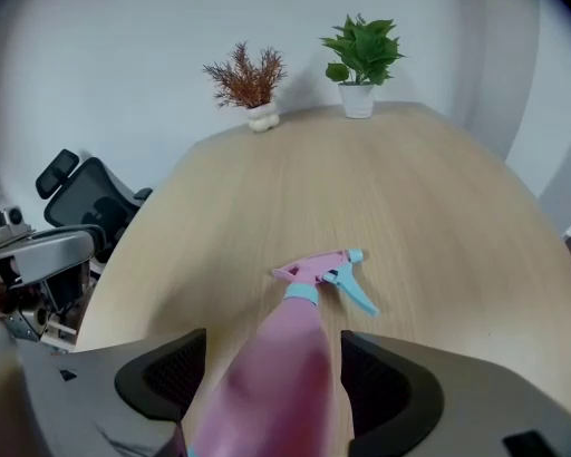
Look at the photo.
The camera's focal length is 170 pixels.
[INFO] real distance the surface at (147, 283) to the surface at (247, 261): 0.24 m
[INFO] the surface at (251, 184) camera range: 0.42 m
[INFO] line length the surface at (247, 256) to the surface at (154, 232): 0.33 m
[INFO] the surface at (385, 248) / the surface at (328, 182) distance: 0.19 m
